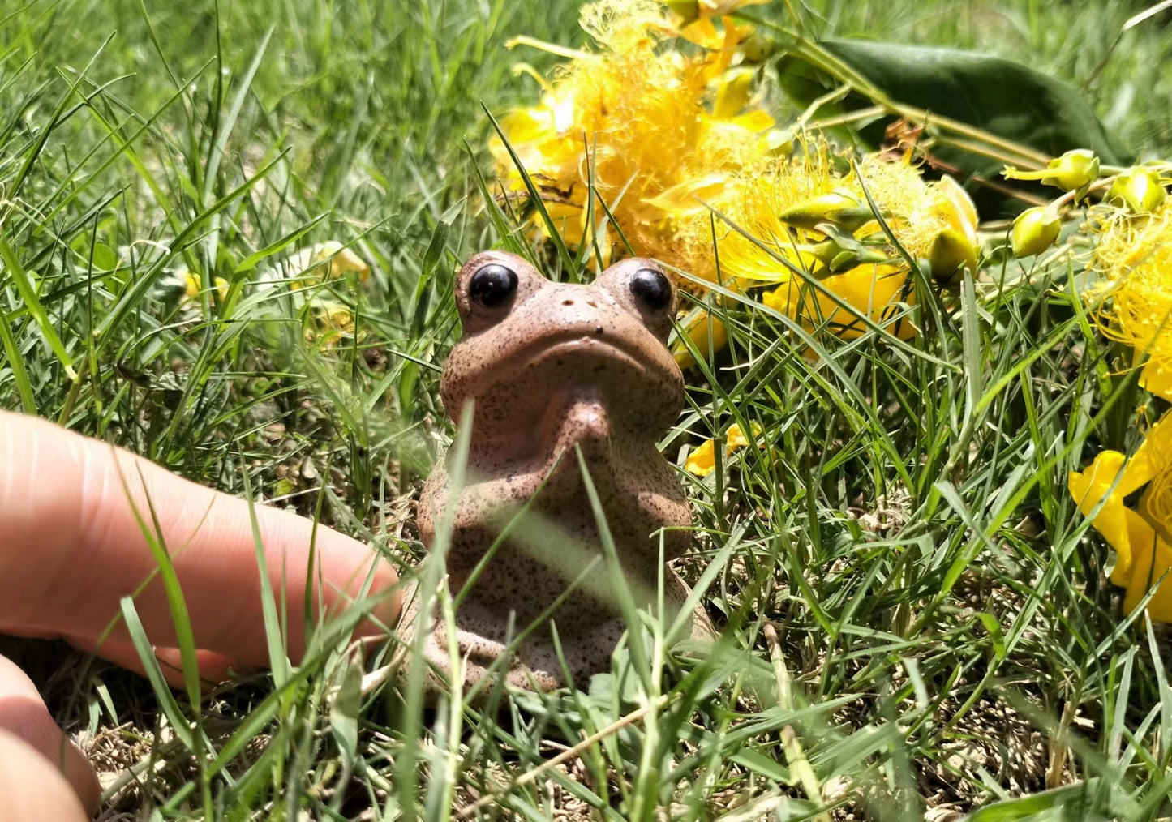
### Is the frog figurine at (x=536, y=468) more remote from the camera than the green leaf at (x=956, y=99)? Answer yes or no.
no

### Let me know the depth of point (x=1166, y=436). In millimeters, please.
174

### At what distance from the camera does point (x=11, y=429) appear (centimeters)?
15.3

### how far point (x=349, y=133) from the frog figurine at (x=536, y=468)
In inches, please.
4.9

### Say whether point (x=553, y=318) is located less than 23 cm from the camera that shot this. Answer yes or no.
yes

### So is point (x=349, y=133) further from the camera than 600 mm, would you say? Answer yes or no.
no

